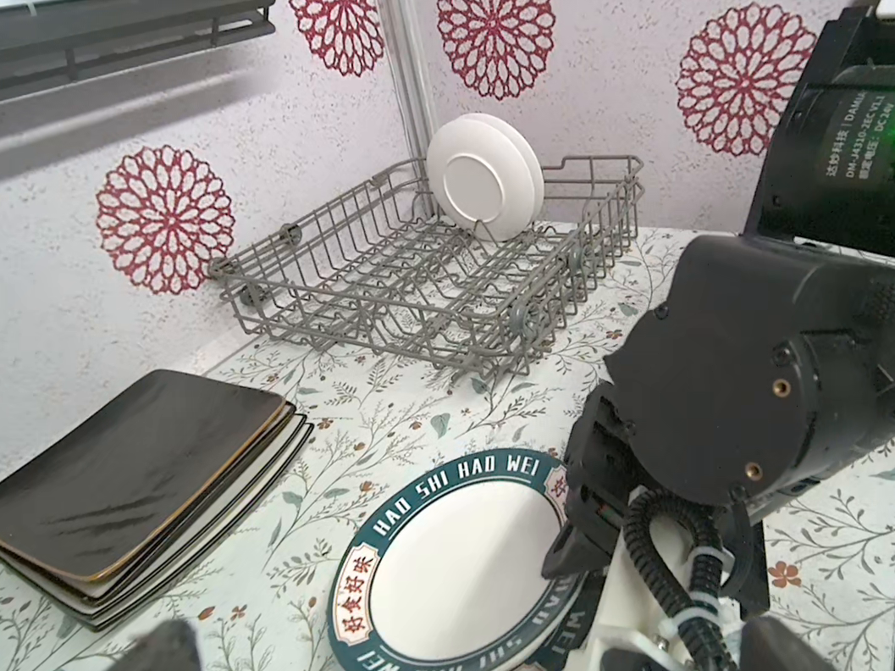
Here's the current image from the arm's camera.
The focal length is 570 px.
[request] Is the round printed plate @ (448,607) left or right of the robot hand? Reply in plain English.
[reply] The side of the gripper that the round printed plate @ (448,607) is on is the left.
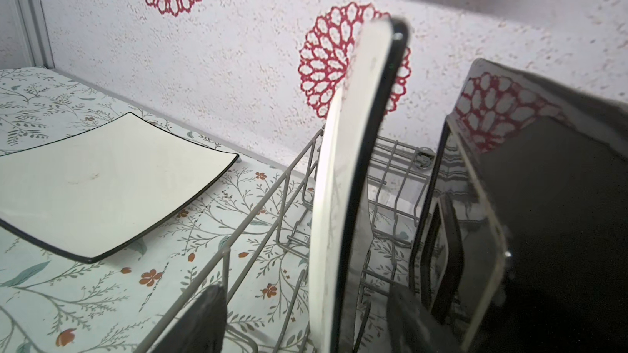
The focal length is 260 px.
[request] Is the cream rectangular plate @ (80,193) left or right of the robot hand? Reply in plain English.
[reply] The side of the gripper that the cream rectangular plate @ (80,193) is on is the left.
